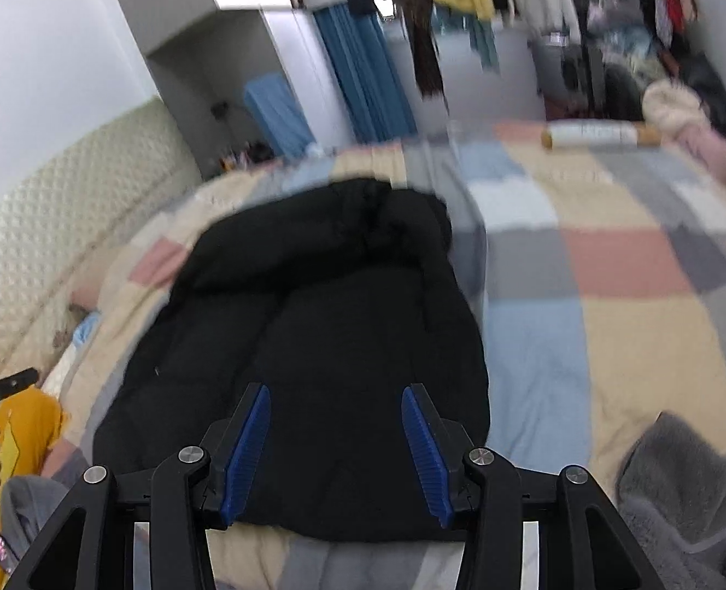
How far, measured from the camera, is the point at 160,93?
1.10 meters

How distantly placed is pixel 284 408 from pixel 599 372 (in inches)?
14.02

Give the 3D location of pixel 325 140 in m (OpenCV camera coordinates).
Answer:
(-0.195, -0.858, 1.716)

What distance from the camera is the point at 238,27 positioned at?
1148mm

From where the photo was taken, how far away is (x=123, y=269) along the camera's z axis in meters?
0.77

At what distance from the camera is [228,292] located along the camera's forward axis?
539 millimetres

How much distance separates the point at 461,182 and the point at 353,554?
68.7cm

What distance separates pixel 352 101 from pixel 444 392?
222.6 centimetres

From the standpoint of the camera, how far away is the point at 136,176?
39.90 inches

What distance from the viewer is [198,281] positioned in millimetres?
549

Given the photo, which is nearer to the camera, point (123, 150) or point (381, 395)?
point (381, 395)

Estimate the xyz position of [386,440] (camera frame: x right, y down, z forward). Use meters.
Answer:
(0.023, 0.133, 0.286)

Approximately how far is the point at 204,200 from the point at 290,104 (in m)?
0.70

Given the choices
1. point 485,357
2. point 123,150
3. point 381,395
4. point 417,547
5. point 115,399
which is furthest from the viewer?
point 123,150

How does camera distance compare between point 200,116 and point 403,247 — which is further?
point 200,116

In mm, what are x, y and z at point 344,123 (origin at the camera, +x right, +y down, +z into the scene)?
(-103, -1123, 2003)

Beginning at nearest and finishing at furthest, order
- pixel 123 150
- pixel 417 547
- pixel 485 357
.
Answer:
pixel 417 547 → pixel 485 357 → pixel 123 150

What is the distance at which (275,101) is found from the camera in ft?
4.06

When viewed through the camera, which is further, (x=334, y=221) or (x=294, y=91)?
(x=294, y=91)

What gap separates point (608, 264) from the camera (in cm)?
41.7

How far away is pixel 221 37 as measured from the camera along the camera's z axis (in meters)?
1.19

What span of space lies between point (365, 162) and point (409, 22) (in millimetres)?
869

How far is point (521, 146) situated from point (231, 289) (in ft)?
2.65
